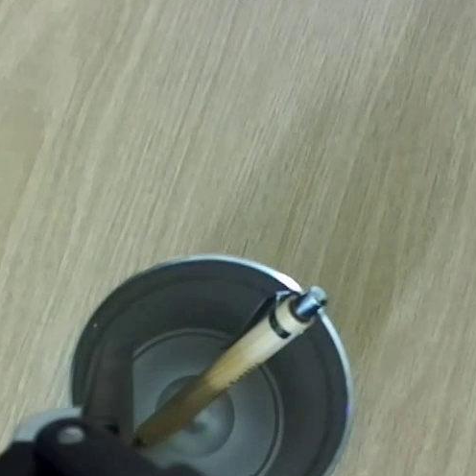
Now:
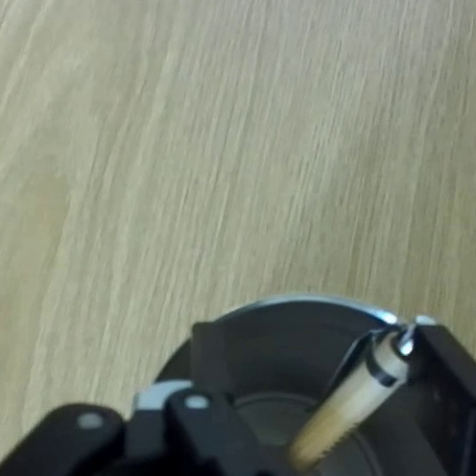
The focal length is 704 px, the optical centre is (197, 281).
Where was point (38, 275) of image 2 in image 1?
[9, 201]
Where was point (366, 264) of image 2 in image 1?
[299, 226]
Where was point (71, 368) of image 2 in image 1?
[30, 288]
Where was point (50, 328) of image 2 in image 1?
[15, 250]
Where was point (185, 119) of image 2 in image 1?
[157, 72]
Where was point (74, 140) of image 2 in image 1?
[53, 79]
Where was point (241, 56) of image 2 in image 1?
[216, 18]
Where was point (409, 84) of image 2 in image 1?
[363, 67]
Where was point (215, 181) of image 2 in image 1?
[177, 135]
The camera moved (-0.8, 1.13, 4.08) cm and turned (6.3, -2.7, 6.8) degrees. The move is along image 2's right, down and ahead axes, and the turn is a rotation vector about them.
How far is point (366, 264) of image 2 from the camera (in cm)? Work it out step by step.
In image 1: (299, 226)
Lens distortion: small
Corrected for the turn = (299, 226) rotated by (-6.3, 2.7, -6.8) degrees = (330, 290)
Disparity in x = 330 - 366 = -36 px
Pixels from centre = 330 - 197 = 133 px
Depth = (focal length · move right - pixels from centre · move ahead) / disparity = (704 · (-0.8) - 133 · 4.08) / (-36) = (-563.2 - 542.64) / (-36) = -1105.84 / (-36) = 30.7 cm
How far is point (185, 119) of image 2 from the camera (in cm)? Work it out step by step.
In image 1: (157, 72)
Lens distortion: small
Corrected for the turn = (157, 72) rotated by (-6.3, 2.7, -6.8) degrees = (172, 158)
Disparity in y = 158 - 119 = 39 px
Pixels from centre = 158 - 281 = -123 px
Depth = (focal length · move down - pixels from centre · move ahead) / disparity = (704 · 1.13 - (-123) · 4.08) / 39 = (795.52 - (-501.84)) / 39 = 1297.36 / 39 = 33.3 cm
